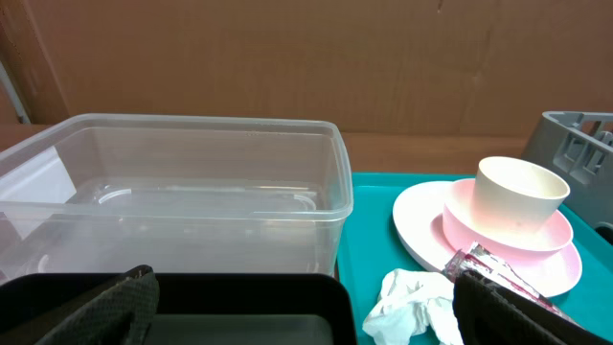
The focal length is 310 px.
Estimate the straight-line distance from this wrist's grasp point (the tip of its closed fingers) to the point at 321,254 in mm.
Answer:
164

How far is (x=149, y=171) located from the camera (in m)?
0.407

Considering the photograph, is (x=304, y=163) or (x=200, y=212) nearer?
(x=200, y=212)

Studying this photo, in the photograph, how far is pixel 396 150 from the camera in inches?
21.66

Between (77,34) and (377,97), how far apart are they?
1.759 ft

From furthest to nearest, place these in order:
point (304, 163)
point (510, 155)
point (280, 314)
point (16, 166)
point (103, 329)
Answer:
point (510, 155) → point (304, 163) → point (16, 166) → point (280, 314) → point (103, 329)

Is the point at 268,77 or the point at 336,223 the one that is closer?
the point at 336,223

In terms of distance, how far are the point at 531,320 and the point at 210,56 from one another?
22.66 inches

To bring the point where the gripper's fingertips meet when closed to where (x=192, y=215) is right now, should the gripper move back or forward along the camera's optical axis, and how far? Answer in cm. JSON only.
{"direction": "forward", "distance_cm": 13.1}

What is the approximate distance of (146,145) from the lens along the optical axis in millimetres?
387

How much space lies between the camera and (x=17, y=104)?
586 millimetres

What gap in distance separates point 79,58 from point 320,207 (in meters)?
0.510

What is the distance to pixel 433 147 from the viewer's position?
22.37 inches

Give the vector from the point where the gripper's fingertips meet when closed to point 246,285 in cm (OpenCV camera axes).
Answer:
(-4.8, 5.5, 15.3)

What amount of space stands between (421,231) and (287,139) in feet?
0.622

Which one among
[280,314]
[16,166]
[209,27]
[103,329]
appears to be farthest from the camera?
[209,27]

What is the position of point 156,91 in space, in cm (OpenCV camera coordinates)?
(-27.9, -15.2, 57.3)

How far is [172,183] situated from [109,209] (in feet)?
0.647

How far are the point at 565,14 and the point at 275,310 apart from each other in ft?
2.135

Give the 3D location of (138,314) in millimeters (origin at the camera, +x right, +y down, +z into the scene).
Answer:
(-47, 39, 85)

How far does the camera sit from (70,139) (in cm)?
34.9

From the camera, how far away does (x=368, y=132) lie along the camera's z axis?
61.5 centimetres

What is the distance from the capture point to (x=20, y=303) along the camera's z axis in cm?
23.9

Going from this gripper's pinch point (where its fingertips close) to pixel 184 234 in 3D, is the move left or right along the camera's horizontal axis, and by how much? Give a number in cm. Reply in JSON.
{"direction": "left", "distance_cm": 9.6}

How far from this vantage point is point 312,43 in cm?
53.3

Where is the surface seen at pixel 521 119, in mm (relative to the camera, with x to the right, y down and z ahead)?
(424, -107, 611)

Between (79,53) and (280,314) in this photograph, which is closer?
(280,314)
